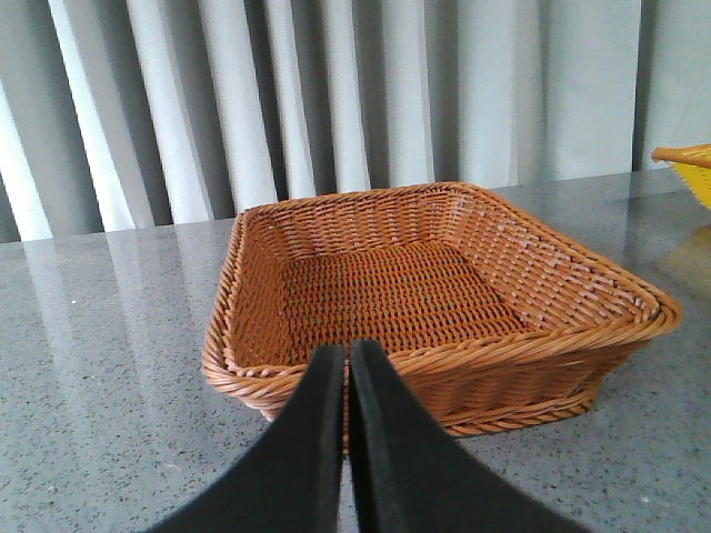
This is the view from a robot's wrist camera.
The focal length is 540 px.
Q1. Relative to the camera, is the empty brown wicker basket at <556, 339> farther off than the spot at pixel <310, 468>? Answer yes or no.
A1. yes

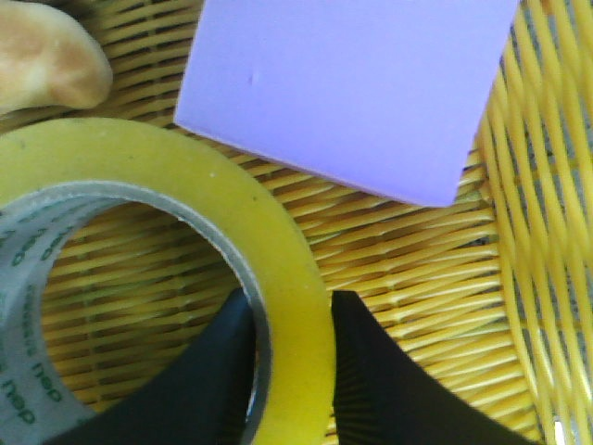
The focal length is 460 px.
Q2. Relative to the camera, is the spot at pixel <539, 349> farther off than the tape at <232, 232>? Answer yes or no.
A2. yes

